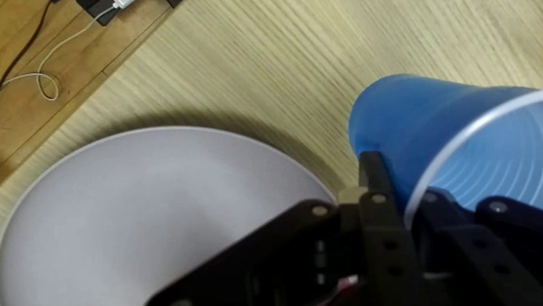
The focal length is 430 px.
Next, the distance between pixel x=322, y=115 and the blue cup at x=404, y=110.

131 millimeters.

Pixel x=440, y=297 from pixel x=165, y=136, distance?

233 millimeters.

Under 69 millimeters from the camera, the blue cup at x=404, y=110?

Nope.

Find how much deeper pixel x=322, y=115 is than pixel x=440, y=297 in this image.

205 millimeters.

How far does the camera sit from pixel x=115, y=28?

968 millimeters.

